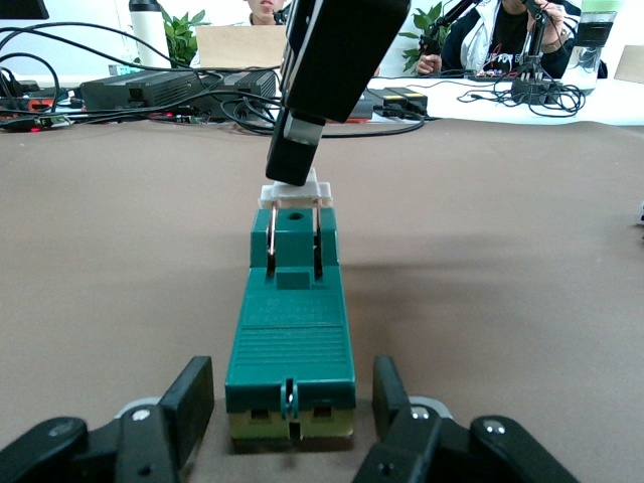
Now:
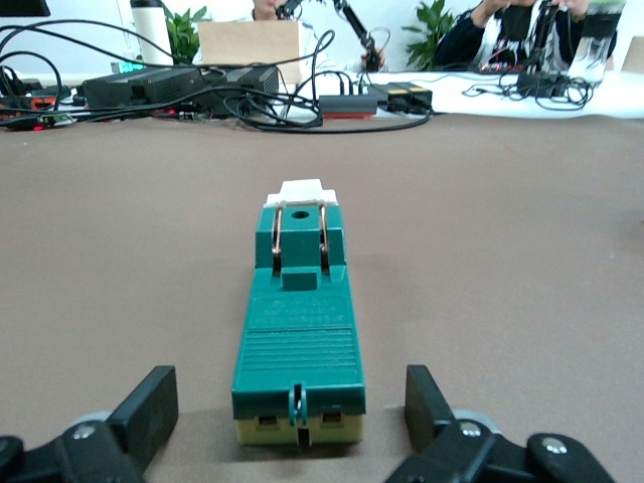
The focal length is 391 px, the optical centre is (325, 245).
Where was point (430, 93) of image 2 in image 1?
[425, 98]
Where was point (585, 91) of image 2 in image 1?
[577, 98]
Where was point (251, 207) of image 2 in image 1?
[247, 209]
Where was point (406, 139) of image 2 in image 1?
[400, 143]
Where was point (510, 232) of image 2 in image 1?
[501, 236]
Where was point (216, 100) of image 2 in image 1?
[213, 103]
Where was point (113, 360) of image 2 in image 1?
[109, 357]
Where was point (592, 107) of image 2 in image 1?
[584, 114]
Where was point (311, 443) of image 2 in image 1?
[302, 437]
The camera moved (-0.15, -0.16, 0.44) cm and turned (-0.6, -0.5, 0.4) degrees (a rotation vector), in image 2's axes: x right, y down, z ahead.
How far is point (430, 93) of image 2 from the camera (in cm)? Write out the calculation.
In image 1: (425, 98)
Lens distortion: small
With the camera's turn undone = (425, 98) rotated by (0.6, 0.5, -0.4) degrees = (428, 92)
Disparity in x = 428 - 430 = -2 px, too small to triangulate
Estimated depth: about 68.9 cm
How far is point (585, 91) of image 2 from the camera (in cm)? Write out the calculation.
In image 1: (577, 98)
Lens distortion: small
With the camera's turn undone = (577, 98) rotated by (0.6, 0.5, -0.4) degrees = (582, 91)
Disparity in x = 582 - 585 = -3 px, too small to triangulate
Estimated depth: about 78.3 cm
